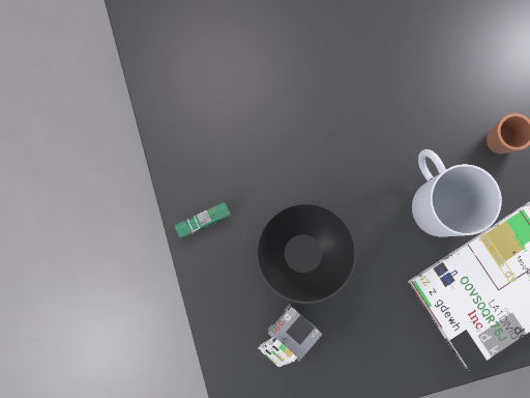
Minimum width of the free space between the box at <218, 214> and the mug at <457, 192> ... 27.1 cm
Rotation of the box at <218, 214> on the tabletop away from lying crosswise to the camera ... 25 degrees
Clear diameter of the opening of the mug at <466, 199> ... 8.9 cm
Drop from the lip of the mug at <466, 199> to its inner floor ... 11.7 cm
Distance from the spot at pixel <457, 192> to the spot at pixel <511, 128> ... 12.6 cm
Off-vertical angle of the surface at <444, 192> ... 90 degrees
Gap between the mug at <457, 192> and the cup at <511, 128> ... 6.8 cm
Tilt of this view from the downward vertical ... 6 degrees
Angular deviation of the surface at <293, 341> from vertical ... 90 degrees
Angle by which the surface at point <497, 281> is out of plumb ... 90 degrees
